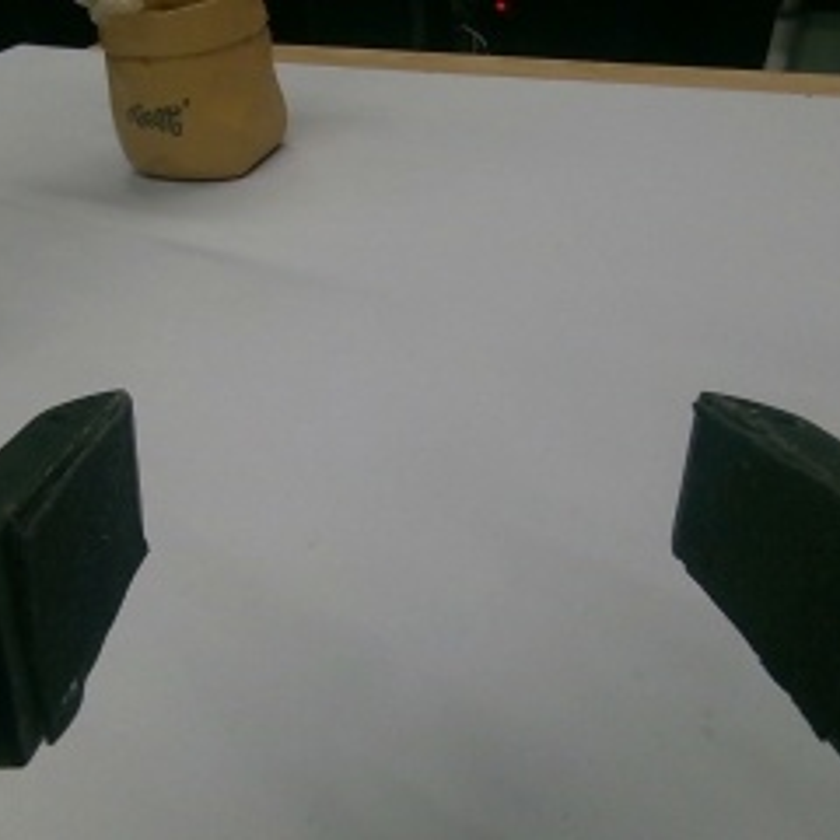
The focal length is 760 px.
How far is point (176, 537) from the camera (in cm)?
19.2
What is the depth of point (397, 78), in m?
0.443
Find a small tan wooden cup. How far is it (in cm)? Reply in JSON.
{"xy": [194, 89], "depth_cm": 33.5}
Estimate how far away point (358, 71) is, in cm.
46.0
